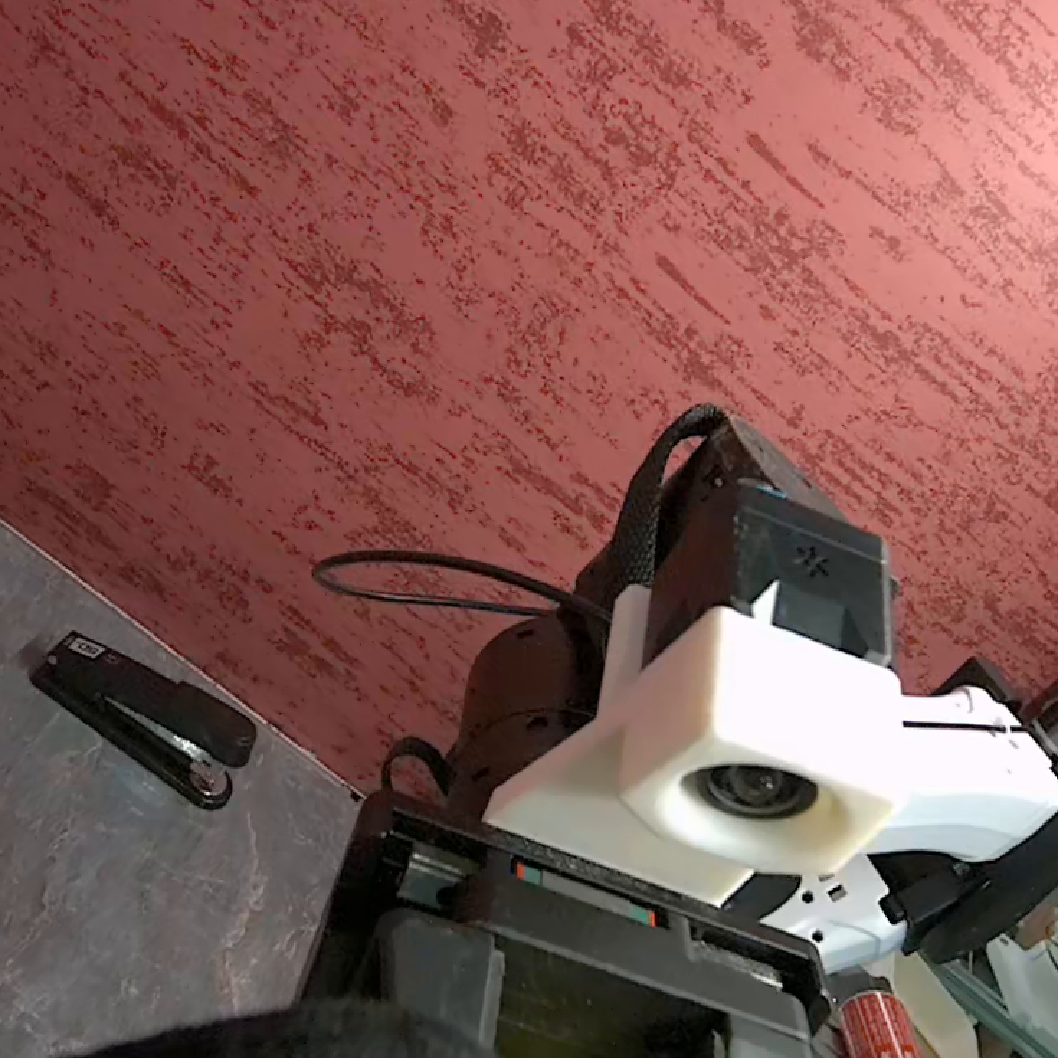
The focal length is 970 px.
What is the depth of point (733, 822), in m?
0.147
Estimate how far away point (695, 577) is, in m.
0.152
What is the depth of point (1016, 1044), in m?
1.202
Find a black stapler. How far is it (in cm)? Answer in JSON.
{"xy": [164, 720], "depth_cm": 66.1}
